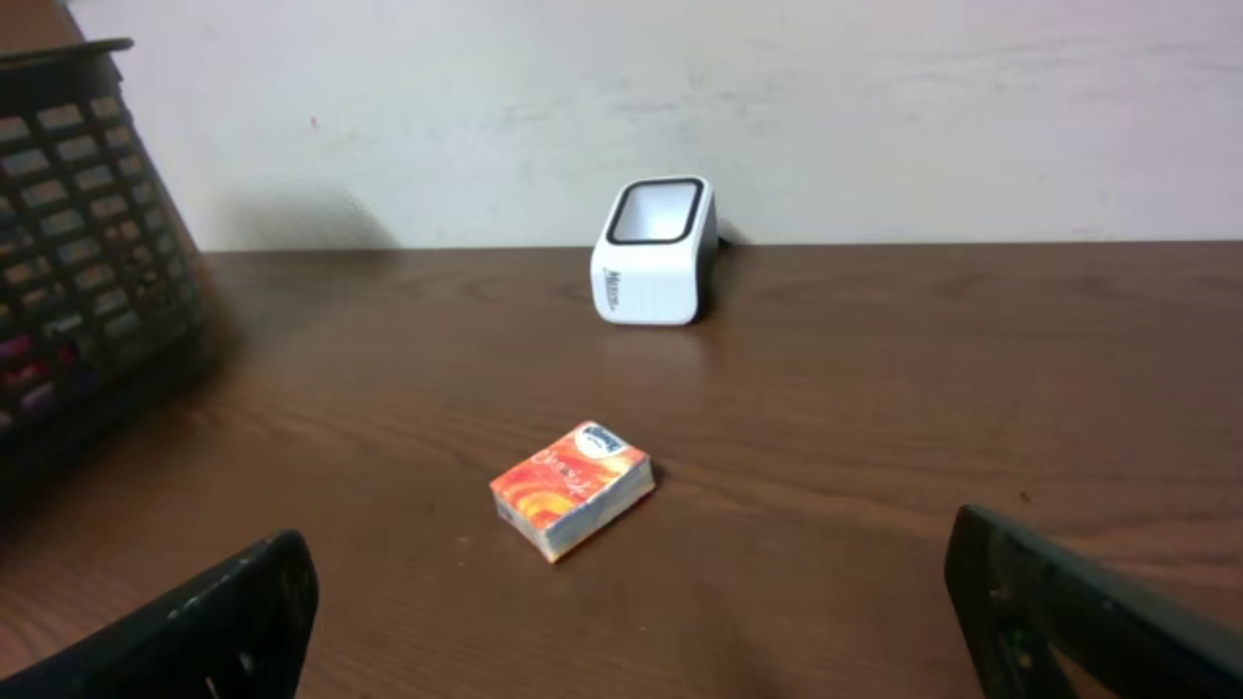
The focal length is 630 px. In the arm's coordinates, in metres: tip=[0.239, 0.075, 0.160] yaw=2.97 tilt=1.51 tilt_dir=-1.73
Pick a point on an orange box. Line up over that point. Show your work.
Orange box: at (564, 494)
Where the gripper would land: below the image
Error right in the image ≈ -0.053 m
Error up in the image ≈ 0.181 m
Image right, in the arm's axes = (cos(yaw), sin(yaw)) = (cos(2.97), sin(2.97)) = (-0.985, 0.171)
Image up, in the arm's axes = (-sin(yaw), cos(yaw)) = (-0.171, -0.985)
Move = error right * image right + error up * image up = -0.053 * (-0.985, 0.171) + 0.181 * (-0.171, -0.985) = (0.021, -0.187) m
New position = tip + move = (0.239, 0.075) + (0.021, -0.187) = (0.260, -0.112) m
Length of the move = sqrt(0.021^2 + (-0.187)^2) = 0.188 m
Lined up before moving (within 0.02 m)? 0.188 >= 0.02, so no
